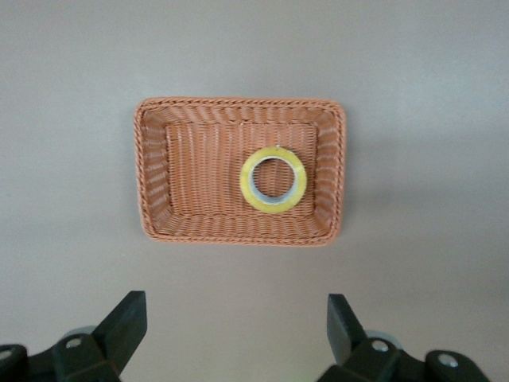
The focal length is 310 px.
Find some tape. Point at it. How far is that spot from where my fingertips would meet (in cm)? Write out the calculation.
Where the fingertips would meet: pixel (237, 311), depth ~ 16.4 cm
Tape: pixel (271, 204), depth ~ 53.1 cm
Forward = object depth - fingertip depth = 53.1 - 16.4 = 36.7 cm
Right of the fingertips ~ 3.5 cm
Down from the fingertips ~ -4.4 cm
Total distance = sqrt(forward**2 + right**2 + down**2) = sqrt(36.7**2 + 3.5**2 + (-4.4)**2) = 37.1 cm
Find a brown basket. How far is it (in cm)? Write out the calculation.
Position in the image: (195, 142)
Edges: (136, 169), (343, 173)
Size in pixels = sqrt((343 - 136)**2 + (173 - 169)**2) = 207 px
Physical size ~ 34.4 cm
Depth = focal length * physical size / size in pixels = 310 * 34.4 / 207 = 51.5 cm
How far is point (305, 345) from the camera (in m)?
0.64
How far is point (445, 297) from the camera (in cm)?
61.3
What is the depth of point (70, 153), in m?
0.57
